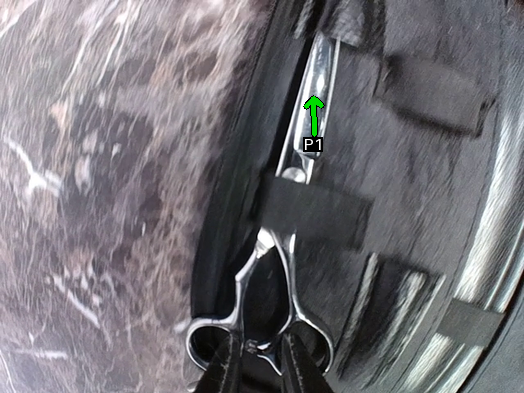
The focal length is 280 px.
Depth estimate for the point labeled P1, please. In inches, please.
3.3 inches.
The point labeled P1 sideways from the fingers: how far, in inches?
Right 0.6 inches.
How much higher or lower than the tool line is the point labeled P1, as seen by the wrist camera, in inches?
Up 3.2 inches.
